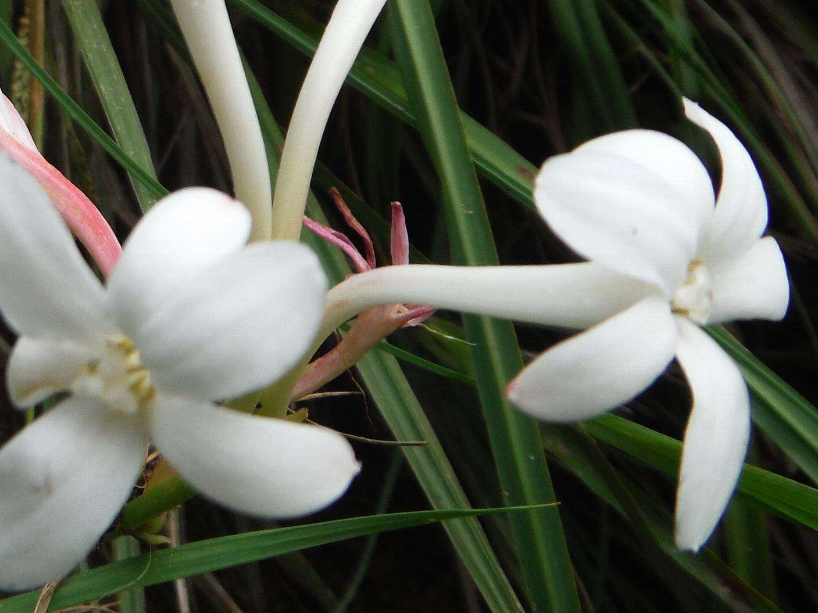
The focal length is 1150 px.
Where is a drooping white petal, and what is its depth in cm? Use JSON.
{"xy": [708, 437], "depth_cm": 8.6}
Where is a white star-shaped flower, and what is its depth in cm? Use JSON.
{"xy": [672, 289], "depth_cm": 8.7}
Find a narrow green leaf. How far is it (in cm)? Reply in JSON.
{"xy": [151, 572], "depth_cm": 10.6}
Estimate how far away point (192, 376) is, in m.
0.079
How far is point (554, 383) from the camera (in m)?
0.083
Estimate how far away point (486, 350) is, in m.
0.116
